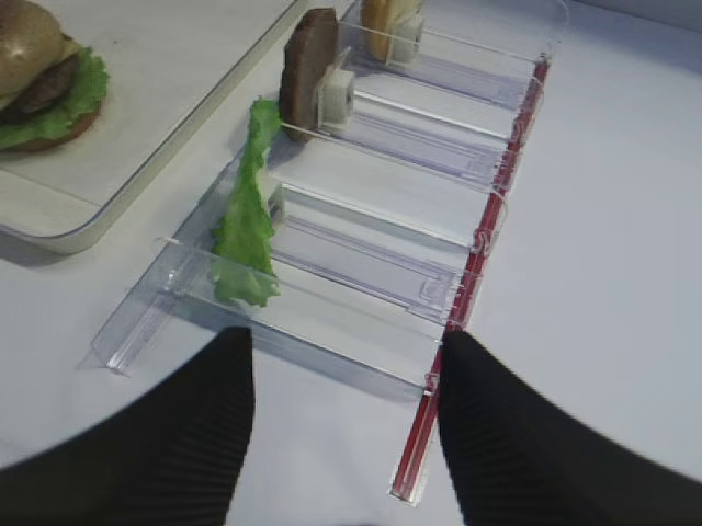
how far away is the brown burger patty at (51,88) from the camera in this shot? 36.8 cm.
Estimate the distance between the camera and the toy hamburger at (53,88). 36.9 cm.
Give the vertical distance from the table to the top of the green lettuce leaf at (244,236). 10.4 cm.
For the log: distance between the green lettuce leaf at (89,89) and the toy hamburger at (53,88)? 3.0 cm.
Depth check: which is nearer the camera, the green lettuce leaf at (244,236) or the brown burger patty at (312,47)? The green lettuce leaf.
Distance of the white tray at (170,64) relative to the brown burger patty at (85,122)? 9.5 cm.
